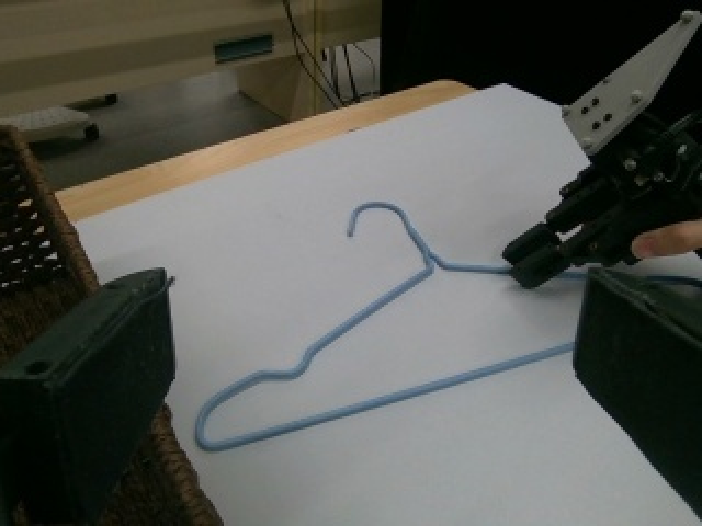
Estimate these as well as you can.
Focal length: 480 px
I'd like the distance from the camera to the surface at (x=95, y=117). Use a full sentence.
Along the camera's viewing axis, the surface at (x=95, y=117) is 187.2 cm out.
Say whether the surface at (x=38, y=264) sits closer to the lens than the surface at (x=200, y=426) does. (Y/N)
N
Give the 3D distance separating the surface at (x=586, y=459) and the surface at (x=200, y=426). Use a full sentence.
The straight-line distance between the surface at (x=586, y=459) and the surface at (x=200, y=426) is 21.6 cm.
